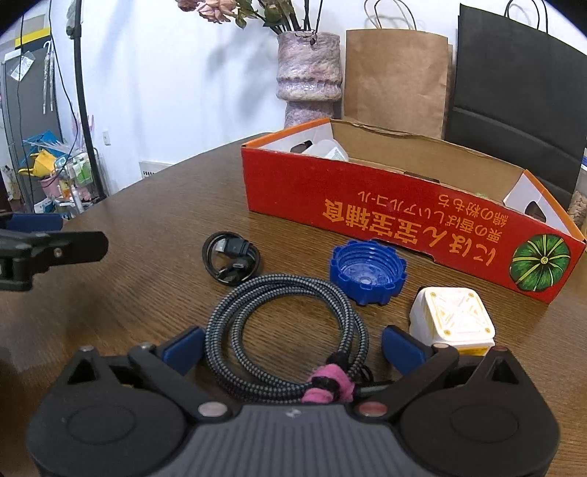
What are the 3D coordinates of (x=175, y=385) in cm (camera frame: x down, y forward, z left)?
(3.3, 6.4, 3.2)

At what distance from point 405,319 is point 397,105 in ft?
1.379

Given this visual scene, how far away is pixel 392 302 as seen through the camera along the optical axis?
0.181 meters

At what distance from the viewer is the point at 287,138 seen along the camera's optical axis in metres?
0.301

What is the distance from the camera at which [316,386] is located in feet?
0.370

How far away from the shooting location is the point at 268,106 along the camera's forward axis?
0.623 metres

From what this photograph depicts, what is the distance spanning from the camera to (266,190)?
0.257 m

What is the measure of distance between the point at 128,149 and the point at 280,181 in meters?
1.249

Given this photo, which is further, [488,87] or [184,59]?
[184,59]

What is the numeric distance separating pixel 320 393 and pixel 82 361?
9.5 centimetres

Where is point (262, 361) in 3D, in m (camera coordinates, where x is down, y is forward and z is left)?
(0.055, 0.146, 0.018)

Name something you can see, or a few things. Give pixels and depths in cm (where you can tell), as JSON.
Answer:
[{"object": "blue screw cap", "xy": [367, 270], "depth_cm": 18.4}, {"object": "small black cable", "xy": [230, 257]}, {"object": "red cardboard box", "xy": [386, 219], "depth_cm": 21.4}, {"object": "coiled grey braided cable", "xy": [293, 285]}, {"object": "white charger cube", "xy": [453, 319], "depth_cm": 12.6}]

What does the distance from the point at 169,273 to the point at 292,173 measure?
0.135 meters

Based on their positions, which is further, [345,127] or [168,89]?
[168,89]

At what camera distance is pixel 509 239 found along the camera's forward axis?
0.539 ft

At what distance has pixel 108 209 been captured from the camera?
12.36 inches

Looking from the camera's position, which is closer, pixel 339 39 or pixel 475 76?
pixel 475 76

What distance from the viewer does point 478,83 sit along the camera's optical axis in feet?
0.925
